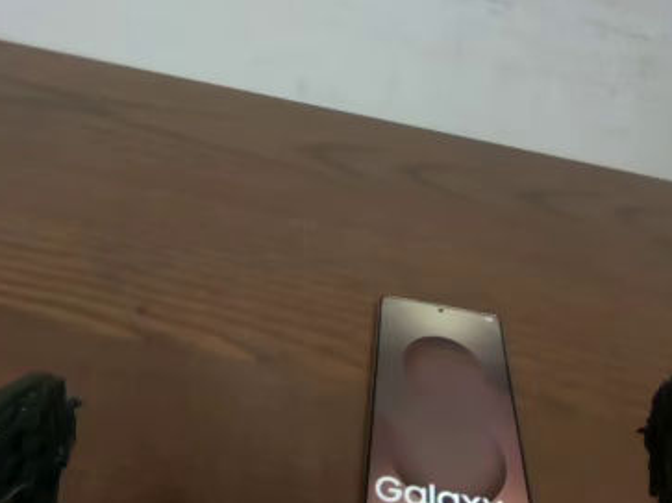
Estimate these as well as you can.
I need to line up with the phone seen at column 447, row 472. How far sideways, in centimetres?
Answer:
Roughly 3.7 centimetres right for the phone seen at column 447, row 472.
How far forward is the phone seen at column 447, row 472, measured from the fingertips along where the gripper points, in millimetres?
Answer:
118 millimetres.
